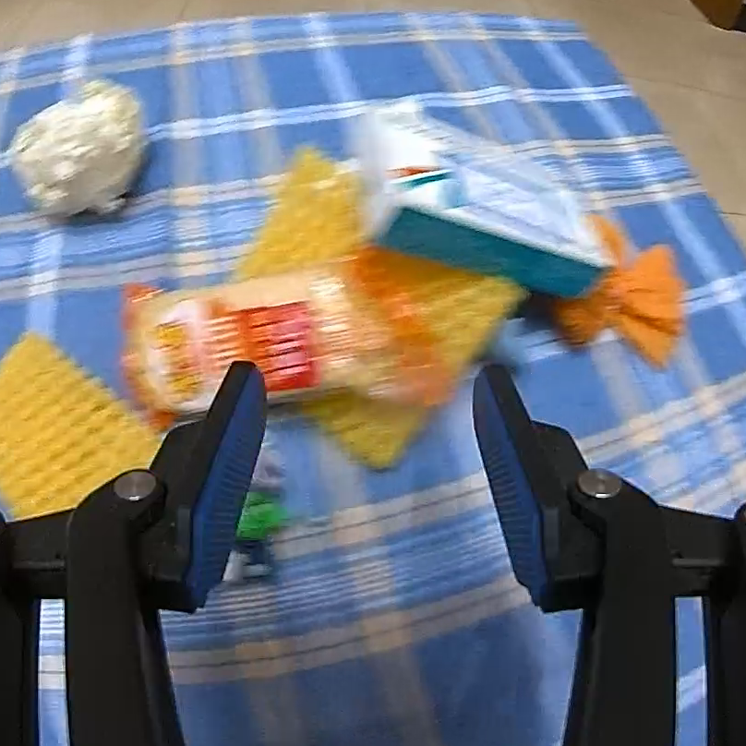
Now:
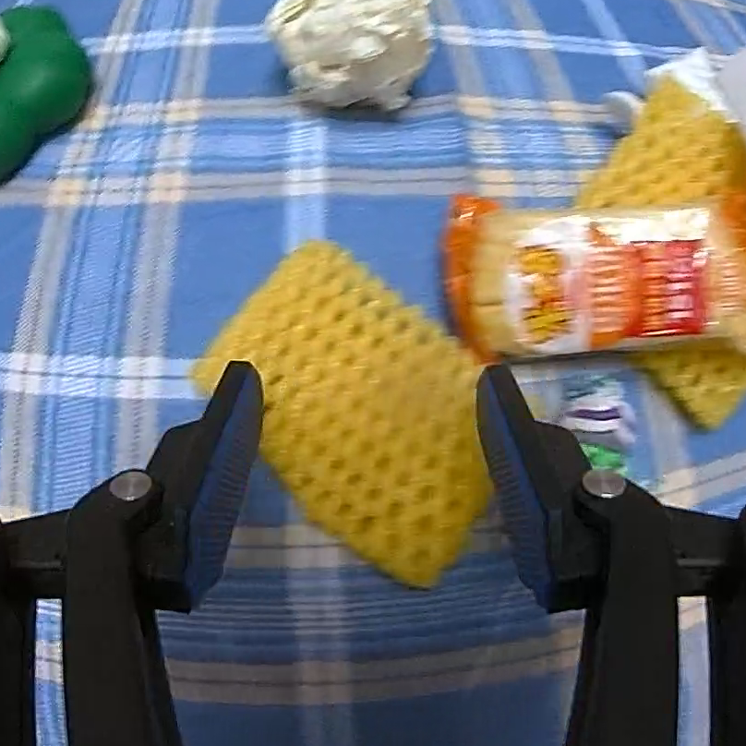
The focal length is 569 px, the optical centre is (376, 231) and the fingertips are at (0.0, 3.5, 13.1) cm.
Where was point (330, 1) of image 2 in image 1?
[44, 131]
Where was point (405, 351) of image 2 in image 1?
[88, 414]
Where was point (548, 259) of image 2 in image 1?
[178, 333]
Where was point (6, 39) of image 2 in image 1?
out of view
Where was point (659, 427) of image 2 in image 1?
[334, 469]
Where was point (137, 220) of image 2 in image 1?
out of view
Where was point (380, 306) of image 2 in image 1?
[70, 381]
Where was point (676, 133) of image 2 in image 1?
[313, 201]
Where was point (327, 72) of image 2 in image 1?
[49, 191]
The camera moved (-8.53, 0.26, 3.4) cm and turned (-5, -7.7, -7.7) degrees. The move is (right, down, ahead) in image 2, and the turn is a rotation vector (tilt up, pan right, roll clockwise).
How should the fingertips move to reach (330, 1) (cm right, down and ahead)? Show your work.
Match in image 1: (44, 131)
Lens distortion: too large to triangulate
Depth ≈ 17.8 cm
Right of the camera ≈ -1.5 cm
Down from the camera ≈ -7.6 cm
From the fingertips = (right, down, depth) − fingertips = (-1.5, -7.6, 17.8) − (0.0, 3.5, 13.1) = (-1.5, -11.1, 4.7) cm
Between the fingers? no
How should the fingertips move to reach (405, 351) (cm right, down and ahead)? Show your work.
Match in image 1: (88, 414)
Lens distortion: too large to triangulate
Depth ≈ 14.2 cm
Right of the camera = (x − centre x) × depth / focal length = (405 − 376) × 14.2 / 569 = 0.7 cm
Down from the camera = (y − centre y) × depth / focal length = (351 − 231) × 14.2 / 569 = 3.0 cm
From the fingertips = (right, down, depth) − fingertips = (0.7, 3.0, 14.2) − (0.0, 3.5, 13.1) = (0.7, -0.5, 1.1) cm
Between the fingers? maybe
